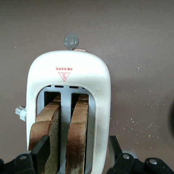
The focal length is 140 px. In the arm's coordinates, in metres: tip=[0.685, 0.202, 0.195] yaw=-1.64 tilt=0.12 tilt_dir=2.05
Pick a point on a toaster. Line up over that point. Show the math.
Toaster: pixel (99, 94)
Where the gripper would land: (79, 141)
Offset right in the picture ≈ 0.023 m
Offset up in the picture ≈ 0.048 m
Picture right, in the arm's axes = (cos(yaw), sin(yaw)) = (cos(-1.64), sin(-1.64)) = (-0.069, -0.998)
Picture up, in the arm's axes = (-sin(yaw), cos(yaw)) = (0.998, -0.069)
Move = offset right * picture right + offset up * picture up = 0.023 * (-0.069, -0.998) + 0.048 * (0.998, -0.069) = (0.046, -0.026) m
New position = tip + move = (0.685, 0.202) + (0.046, -0.026) = (0.731, 0.176) m
Distance to move = sqrt(0.046^2 + (-0.026)^2) = 0.053 m
Lined up already (within 0.02 m)? 0.053 >= 0.02, so no
